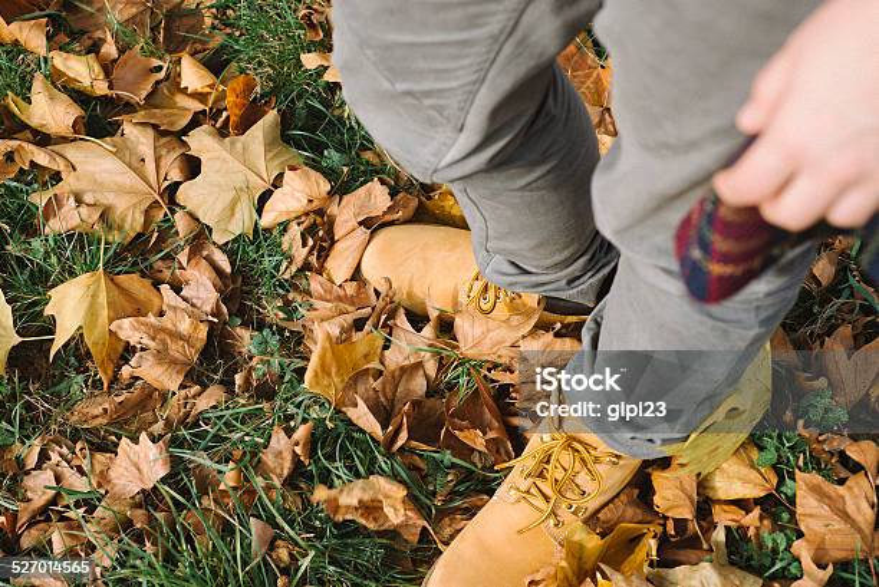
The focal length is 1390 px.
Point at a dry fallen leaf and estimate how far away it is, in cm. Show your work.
Pixel: (122, 177)
Endpoints: (35, 198), (181, 160)
Apparent size = √((181 − 35)² + (198 − 160)²) = 151 px
Actual size ≈ 17.5 cm
Distance from the camera = focal length × actual size / apparent size = 1390 × 17.5 / 151 = 161.1 cm
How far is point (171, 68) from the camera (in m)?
1.67
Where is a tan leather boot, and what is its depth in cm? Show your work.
Pixel: (441, 273)
Endpoints: (369, 244), (585, 319)
Apparent size = √((585 − 369)² + (319 − 244)²) = 229 px
Actual size ≈ 24.6 cm
Distance from the camera = focal length × actual size / apparent size = 1390 × 24.6 / 229 = 149.3 cm
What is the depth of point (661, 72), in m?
0.89
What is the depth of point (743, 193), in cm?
84.7
